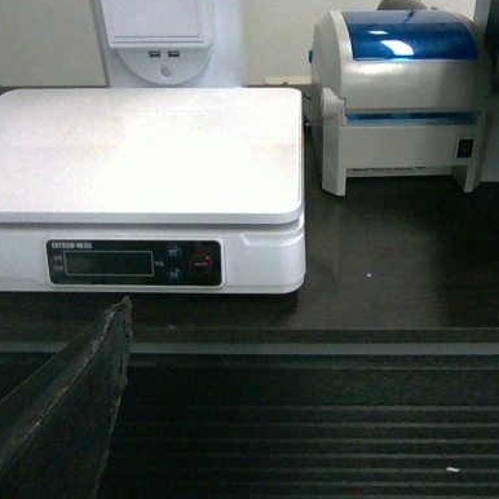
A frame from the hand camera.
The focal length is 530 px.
Input: By how much should the gripper move forward to bring its tips level with the blue lid at (403,98) in mm? Number only.
Output: 419
Input: Is the blue lid at (403,98) further left than the gripper is?
Output: nope
